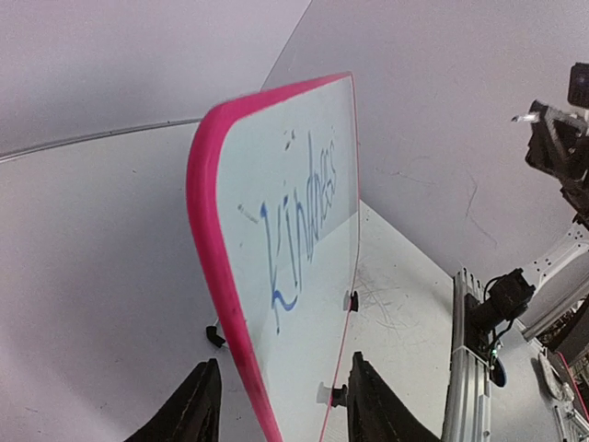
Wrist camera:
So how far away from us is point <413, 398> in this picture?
around 37.2 cm
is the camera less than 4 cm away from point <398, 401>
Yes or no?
no
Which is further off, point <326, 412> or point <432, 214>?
point <432, 214>
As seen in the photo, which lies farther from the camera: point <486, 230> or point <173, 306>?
point <486, 230>
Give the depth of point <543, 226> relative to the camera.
around 60.7 cm
